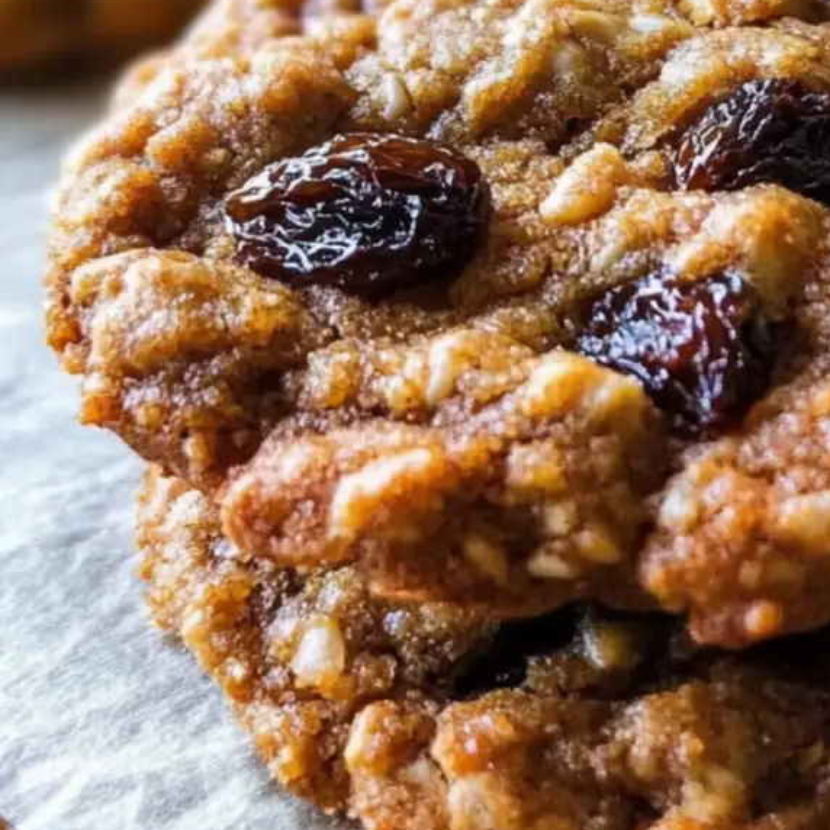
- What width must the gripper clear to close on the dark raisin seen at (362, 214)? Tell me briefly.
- Best guess: 1.0 cm.
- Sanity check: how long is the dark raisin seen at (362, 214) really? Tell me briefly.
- Maybe 1.6 cm.
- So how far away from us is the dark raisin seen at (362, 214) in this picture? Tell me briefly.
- Approximately 16.0 cm.
